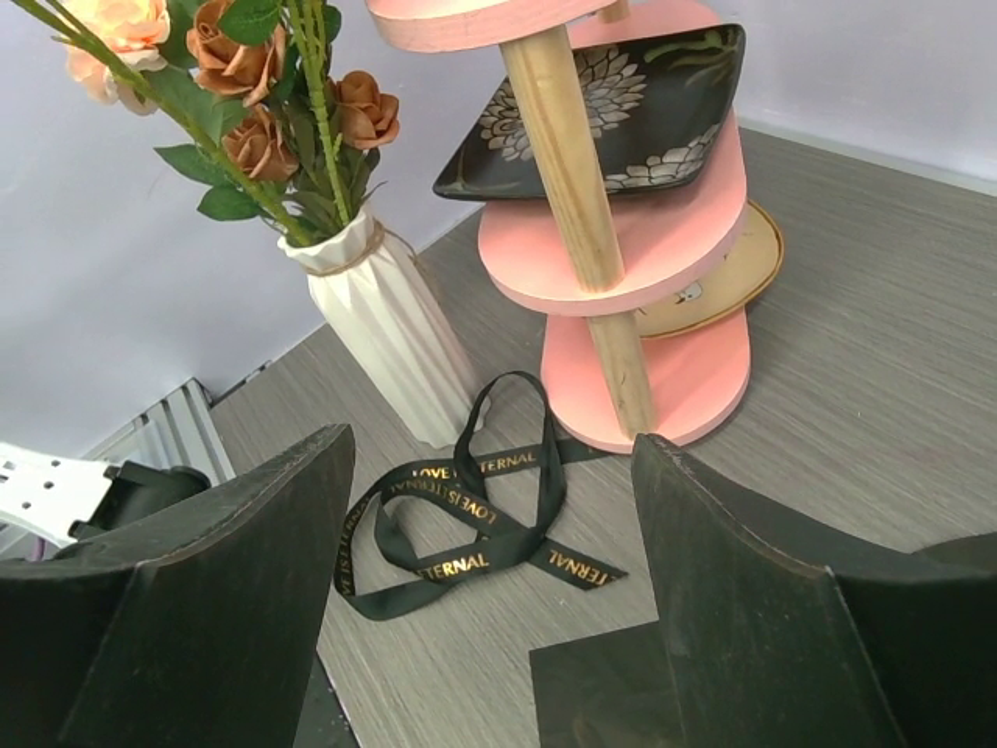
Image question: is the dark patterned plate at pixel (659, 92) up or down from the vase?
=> Up
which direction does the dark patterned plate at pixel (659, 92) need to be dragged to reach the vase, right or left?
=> Left
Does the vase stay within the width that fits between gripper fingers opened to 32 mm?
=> No
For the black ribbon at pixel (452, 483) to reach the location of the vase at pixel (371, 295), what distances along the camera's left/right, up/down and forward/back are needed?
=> 50 mm to the left; 152 mm up; 98 mm back
